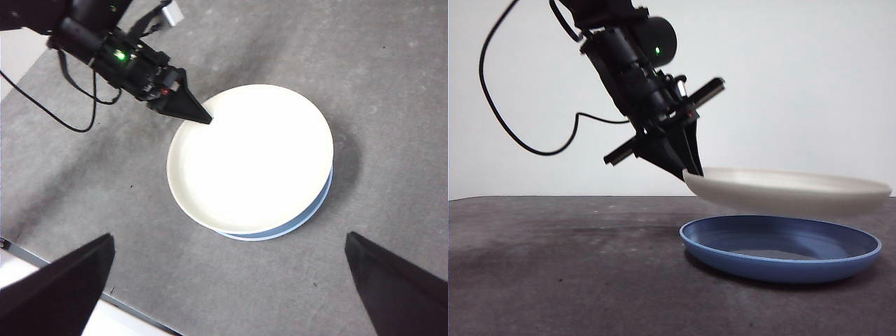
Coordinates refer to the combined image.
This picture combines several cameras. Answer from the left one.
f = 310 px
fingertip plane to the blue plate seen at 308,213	21.8 cm.
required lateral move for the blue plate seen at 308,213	Right.
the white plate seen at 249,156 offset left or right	Right by 2.5 cm.
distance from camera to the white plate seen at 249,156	41.3 cm.
